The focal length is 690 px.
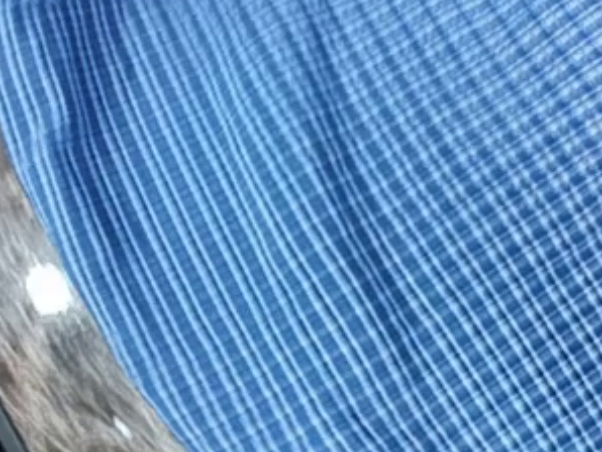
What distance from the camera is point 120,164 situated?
218 mm

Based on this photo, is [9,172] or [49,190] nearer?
[49,190]

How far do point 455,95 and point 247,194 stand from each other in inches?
2.78

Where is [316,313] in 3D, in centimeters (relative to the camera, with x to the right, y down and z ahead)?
(0.4, 2.6, 20.1)

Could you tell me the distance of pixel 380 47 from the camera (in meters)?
0.213

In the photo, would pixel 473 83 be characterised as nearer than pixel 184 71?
Yes

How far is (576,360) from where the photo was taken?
0.186m

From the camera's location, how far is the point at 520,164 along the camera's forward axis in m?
0.197

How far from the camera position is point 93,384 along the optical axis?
0.231m

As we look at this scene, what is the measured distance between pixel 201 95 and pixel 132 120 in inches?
0.94

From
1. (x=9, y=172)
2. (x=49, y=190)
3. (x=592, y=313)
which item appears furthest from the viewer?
(x=9, y=172)

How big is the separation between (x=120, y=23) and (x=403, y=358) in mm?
146

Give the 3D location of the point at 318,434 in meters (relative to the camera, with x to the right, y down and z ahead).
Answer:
(0.004, 0.060, 0.192)

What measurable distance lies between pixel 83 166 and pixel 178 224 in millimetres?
37

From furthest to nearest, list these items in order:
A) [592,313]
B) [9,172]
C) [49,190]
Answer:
[9,172] → [49,190] → [592,313]

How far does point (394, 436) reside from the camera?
190 millimetres

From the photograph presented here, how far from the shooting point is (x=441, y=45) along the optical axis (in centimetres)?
20.8

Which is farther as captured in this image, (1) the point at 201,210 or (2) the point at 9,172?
(2) the point at 9,172

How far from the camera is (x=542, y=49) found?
0.655 feet

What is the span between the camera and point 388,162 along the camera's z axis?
8.16 inches

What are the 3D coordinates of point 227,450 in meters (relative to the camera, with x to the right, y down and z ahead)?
(-0.023, 0.066, 0.197)

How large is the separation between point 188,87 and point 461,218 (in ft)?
0.322

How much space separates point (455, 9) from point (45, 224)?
0.146 m
